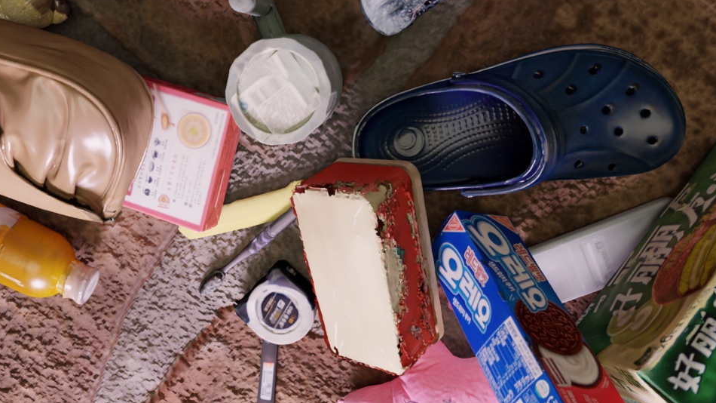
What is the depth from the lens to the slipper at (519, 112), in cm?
53.7
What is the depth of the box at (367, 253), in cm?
56.0
